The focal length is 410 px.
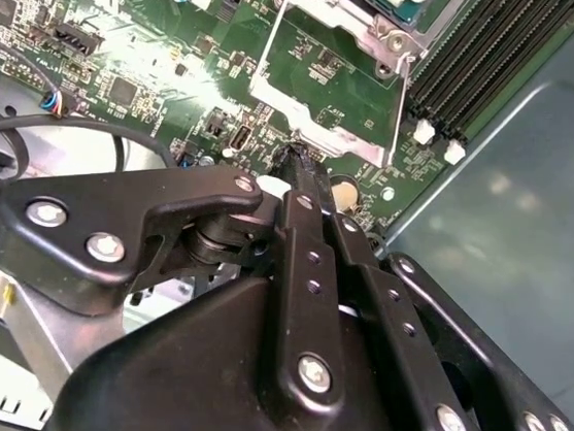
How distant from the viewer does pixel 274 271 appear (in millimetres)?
95

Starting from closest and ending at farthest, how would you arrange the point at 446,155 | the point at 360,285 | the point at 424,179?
the point at 360,285
the point at 446,155
the point at 424,179

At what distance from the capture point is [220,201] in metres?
0.106

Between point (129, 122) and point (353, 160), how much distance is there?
0.117 meters

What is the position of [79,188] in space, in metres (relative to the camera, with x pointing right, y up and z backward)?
(-0.042, 0.006, -0.081)

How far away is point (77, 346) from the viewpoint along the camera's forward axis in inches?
2.59

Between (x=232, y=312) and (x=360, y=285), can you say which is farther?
(x=360, y=285)

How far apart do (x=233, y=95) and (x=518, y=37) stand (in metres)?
0.133

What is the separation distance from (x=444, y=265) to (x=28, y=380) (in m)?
0.200

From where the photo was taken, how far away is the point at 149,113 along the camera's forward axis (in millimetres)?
198

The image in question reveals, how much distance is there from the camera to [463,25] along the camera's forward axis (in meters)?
0.181

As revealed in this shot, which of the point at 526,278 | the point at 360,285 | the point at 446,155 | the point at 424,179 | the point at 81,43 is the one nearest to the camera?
the point at 360,285

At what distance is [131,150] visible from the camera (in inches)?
8.80

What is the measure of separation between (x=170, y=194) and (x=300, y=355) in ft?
0.166

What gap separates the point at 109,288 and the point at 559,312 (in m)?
0.143

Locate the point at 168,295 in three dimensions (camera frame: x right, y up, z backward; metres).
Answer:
(-0.046, -0.031, -0.158)

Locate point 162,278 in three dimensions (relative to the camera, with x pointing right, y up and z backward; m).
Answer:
(-0.032, -0.016, -0.105)

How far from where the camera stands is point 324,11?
168mm

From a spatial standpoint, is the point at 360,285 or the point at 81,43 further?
the point at 81,43

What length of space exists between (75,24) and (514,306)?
21.5 centimetres

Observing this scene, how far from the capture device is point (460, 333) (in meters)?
0.108

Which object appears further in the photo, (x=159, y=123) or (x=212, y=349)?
(x=159, y=123)

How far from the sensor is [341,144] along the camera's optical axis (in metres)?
0.148
